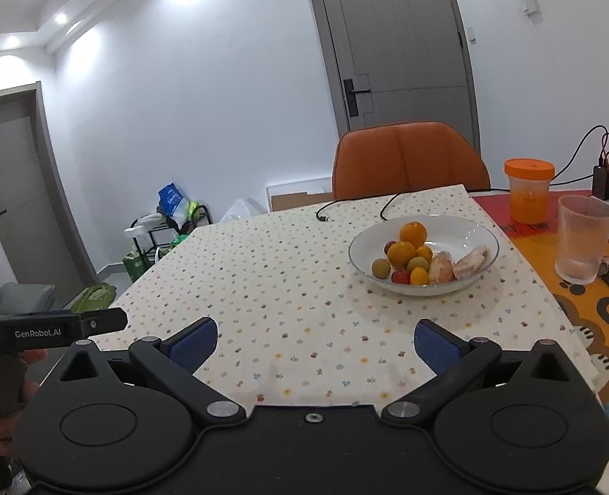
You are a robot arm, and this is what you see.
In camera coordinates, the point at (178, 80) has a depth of 68.2 in.
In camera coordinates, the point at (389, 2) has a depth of 52.6 in.
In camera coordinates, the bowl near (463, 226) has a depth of 16.5 in.
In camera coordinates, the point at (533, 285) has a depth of 11.7 in.
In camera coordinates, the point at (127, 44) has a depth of 64.1 in.
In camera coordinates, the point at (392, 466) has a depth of 1.6 in.
